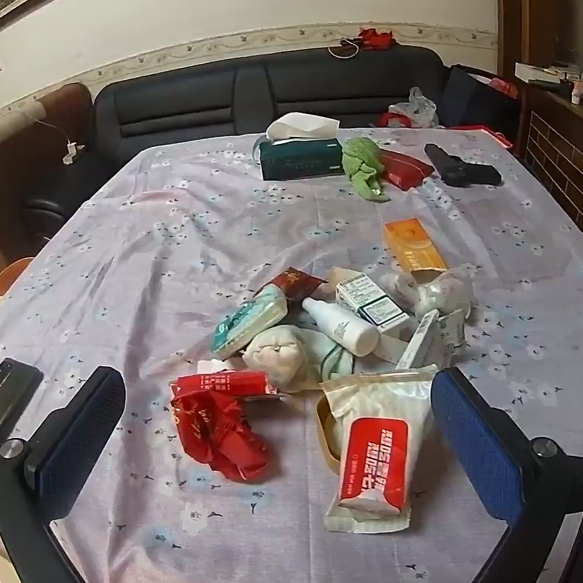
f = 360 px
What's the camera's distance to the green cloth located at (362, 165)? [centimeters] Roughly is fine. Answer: 56
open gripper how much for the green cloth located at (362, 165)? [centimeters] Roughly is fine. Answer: 7
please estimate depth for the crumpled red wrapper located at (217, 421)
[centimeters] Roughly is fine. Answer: 24
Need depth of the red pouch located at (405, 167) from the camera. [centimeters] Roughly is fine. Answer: 58
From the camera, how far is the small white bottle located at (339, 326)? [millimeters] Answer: 308
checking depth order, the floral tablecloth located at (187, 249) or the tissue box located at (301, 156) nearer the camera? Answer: floral tablecloth
